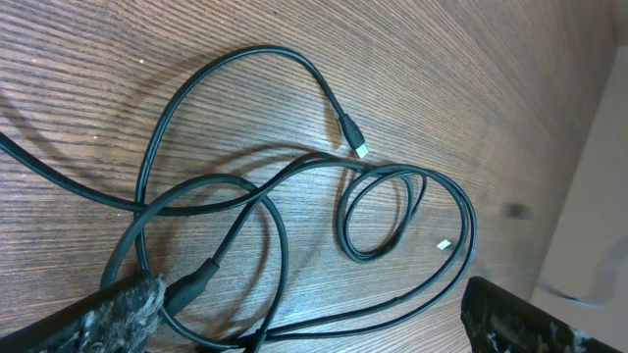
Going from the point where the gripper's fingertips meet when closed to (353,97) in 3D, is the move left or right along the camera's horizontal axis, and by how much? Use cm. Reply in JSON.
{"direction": "right", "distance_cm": 2.5}

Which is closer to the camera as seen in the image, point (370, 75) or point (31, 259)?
point (31, 259)

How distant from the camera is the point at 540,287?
0.738 meters

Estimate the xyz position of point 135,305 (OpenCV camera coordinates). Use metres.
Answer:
(-0.047, 0.034, 0.083)

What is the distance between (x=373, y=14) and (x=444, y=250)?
25.6 centimetres

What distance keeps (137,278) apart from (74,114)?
0.220 ft

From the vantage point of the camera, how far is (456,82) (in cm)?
27.4

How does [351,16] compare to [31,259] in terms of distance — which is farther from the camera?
[351,16]

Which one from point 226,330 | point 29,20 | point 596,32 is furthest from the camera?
point 596,32

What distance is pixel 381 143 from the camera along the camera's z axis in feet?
0.744

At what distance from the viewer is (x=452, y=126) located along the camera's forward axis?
28.8cm

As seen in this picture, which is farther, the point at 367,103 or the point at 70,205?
the point at 367,103

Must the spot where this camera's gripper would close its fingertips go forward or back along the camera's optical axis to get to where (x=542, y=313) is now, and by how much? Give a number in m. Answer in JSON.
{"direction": "back", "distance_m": 0.026}

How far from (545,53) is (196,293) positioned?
1.560 feet

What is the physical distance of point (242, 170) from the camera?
0.524 feet

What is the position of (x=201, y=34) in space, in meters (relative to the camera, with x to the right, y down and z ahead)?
(-0.047, -0.059, 0.131)

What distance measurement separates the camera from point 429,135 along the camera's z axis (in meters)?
0.266

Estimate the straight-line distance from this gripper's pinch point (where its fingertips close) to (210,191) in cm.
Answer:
7.9

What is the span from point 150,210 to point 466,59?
10.76 inches

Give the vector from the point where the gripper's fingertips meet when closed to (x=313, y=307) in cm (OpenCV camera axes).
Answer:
(0.0, 5.7, 12.7)

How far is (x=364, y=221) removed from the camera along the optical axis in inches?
9.31

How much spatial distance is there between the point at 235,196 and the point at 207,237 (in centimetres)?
2.4

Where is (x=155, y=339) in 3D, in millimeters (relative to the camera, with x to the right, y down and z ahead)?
(-76, 78, 151)

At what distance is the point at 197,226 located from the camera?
0.497 feet

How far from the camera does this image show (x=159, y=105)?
12.8 centimetres

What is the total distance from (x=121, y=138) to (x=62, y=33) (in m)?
0.038

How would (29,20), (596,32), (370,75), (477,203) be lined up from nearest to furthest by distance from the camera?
(29,20) → (370,75) → (477,203) → (596,32)
